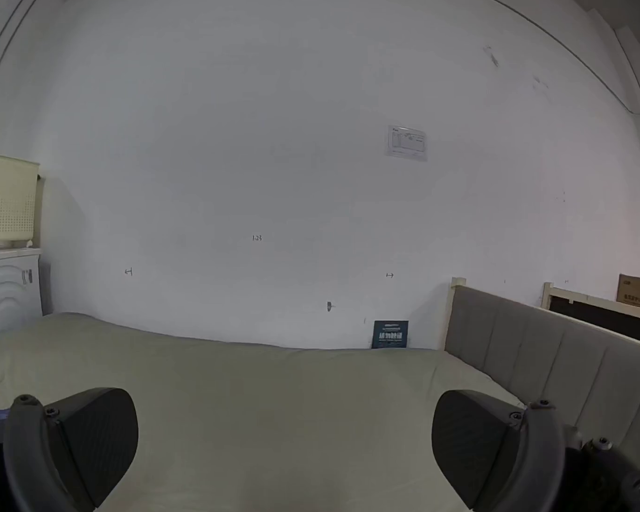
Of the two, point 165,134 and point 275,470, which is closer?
point 275,470

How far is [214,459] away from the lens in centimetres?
40.8

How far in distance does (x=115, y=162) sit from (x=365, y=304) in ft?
4.685

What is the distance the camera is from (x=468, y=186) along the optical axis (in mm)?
1242

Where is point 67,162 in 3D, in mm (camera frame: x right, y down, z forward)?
(-1398, -550, 963)

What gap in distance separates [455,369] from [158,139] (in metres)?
1.647

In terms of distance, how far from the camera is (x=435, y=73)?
119.1 centimetres

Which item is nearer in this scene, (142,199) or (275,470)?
(275,470)

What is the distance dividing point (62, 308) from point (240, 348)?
1.137 metres

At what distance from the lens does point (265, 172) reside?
1116mm

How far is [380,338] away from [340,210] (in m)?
0.626

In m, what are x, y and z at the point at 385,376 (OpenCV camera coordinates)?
(0.242, 0.429, 0.874)

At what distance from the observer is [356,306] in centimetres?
119.9

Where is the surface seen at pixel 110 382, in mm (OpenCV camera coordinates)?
(-613, 379, 560)

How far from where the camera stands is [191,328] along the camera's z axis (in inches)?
43.60

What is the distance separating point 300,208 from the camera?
1.144 meters

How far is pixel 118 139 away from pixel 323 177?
1.069 m

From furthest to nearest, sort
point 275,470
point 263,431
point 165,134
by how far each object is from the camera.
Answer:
point 165,134 → point 263,431 → point 275,470

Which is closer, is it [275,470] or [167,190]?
[275,470]

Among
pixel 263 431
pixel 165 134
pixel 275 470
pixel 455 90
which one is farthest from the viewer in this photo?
pixel 455 90

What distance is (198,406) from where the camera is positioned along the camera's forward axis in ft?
1.900

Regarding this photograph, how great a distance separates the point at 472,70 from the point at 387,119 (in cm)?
79.8

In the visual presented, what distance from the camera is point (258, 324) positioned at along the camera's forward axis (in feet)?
3.760
